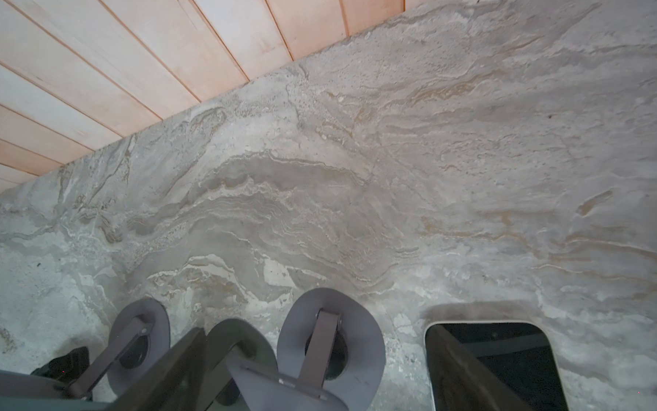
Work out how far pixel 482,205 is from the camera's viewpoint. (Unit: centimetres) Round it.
19 centimetres
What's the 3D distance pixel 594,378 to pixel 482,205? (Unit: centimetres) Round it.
11 centimetres
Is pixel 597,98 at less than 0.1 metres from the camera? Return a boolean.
false
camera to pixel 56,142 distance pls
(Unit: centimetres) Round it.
35 centimetres
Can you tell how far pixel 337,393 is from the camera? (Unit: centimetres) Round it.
19 centimetres
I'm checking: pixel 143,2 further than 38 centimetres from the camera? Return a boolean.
false
